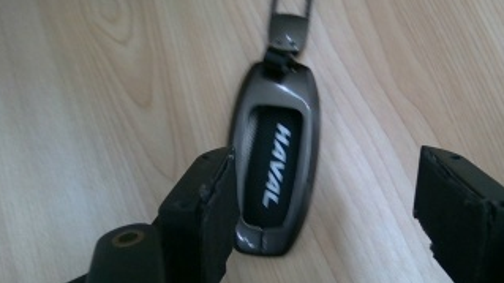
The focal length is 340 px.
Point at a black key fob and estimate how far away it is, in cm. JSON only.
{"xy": [277, 116], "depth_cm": 15.6}
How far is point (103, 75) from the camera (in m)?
0.173
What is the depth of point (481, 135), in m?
0.175
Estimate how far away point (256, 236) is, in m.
0.147
